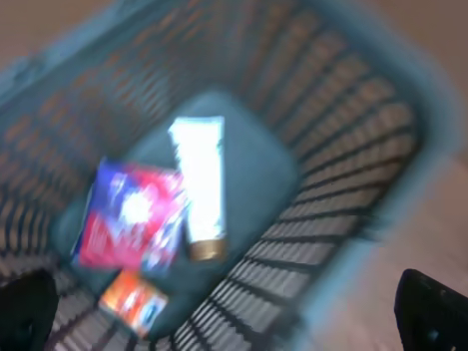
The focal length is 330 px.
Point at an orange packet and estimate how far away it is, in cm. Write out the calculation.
Position in the image: (135, 298)
Edge pixels: (111, 284), (154, 317)
Apparent size = sqrt((154 - 111)^2 + (317 - 284)^2) = 54 px
Actual size ≈ 7.1 cm
Depth = focal length * actual size / apparent size = 330 * 7.1 / 54 = 43.4 cm
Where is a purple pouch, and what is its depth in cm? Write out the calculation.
Position in the image: (129, 220)
Edge pixels: (123, 268), (140, 166)
Apparent size = sqrt((140 - 123)^2 + (268 - 166)^2) = 103 px
Actual size ≈ 13.2 cm
Depth = focal length * actual size / apparent size = 330 * 13.2 / 103 = 42.3 cm
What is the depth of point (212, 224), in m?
0.441
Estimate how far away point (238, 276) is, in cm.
41.2
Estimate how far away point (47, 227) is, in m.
0.412
